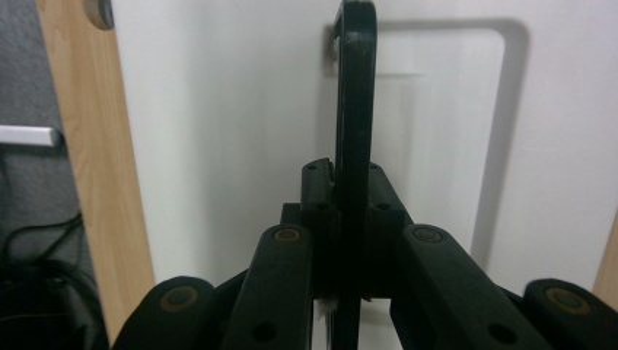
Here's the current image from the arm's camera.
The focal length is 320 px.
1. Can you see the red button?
no
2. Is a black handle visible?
yes
